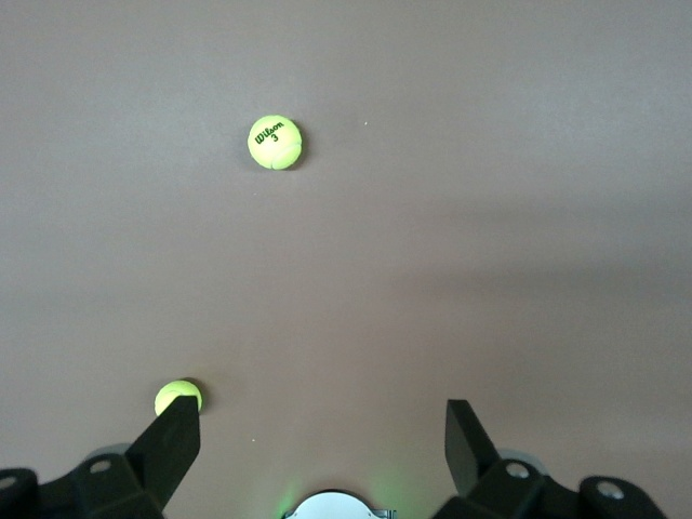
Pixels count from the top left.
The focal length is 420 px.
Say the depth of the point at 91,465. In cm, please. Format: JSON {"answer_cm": 10.9}
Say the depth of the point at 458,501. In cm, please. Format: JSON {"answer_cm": 8.9}
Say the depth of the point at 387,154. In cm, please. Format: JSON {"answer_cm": 57.9}
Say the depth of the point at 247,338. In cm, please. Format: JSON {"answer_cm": 64.9}
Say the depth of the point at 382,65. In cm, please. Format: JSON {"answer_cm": 55.3}
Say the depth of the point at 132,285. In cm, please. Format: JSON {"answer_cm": 63.3}
